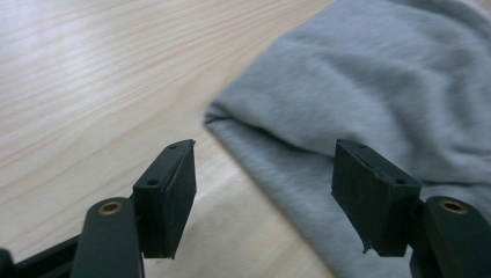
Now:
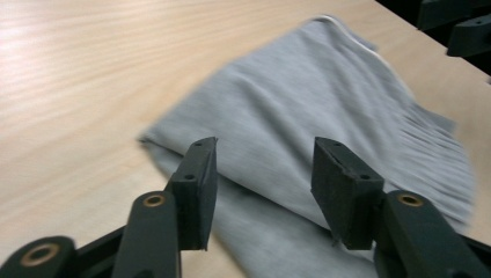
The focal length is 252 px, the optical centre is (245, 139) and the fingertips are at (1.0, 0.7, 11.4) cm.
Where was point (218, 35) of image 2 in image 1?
[275, 6]
